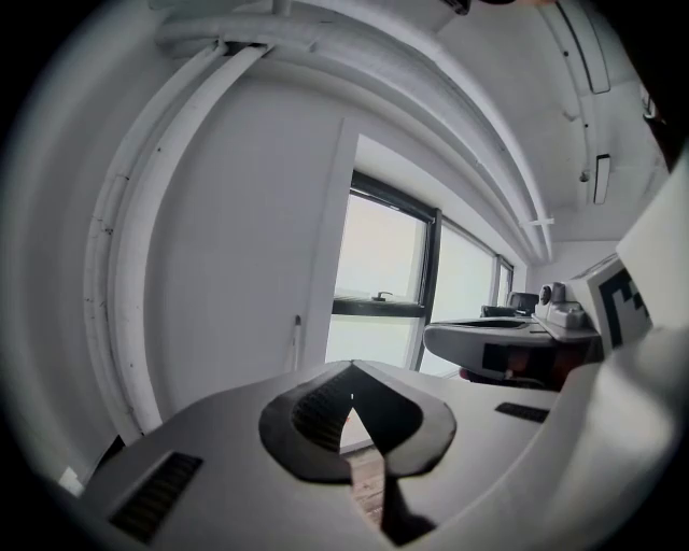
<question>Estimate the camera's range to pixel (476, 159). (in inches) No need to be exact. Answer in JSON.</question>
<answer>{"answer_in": 32}</answer>
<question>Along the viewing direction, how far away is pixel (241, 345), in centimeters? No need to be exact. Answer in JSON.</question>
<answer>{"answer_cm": 53}</answer>
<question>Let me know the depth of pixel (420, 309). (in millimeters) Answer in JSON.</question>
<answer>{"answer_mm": 1232}</answer>
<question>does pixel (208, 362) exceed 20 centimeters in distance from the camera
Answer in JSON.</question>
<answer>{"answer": true}</answer>
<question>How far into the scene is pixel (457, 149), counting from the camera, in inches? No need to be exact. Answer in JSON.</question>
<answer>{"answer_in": 30}</answer>
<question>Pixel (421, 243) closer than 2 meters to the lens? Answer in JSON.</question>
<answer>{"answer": true}</answer>
